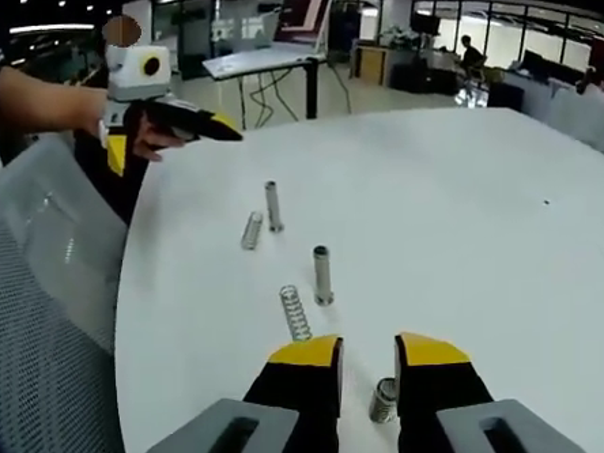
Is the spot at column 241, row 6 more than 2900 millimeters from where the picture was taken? Yes.
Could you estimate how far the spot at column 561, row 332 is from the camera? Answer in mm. 169
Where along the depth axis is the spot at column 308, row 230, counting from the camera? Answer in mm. 325
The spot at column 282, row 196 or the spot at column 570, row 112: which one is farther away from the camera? spot at column 570, row 112
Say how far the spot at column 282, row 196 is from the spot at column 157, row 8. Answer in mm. 6323
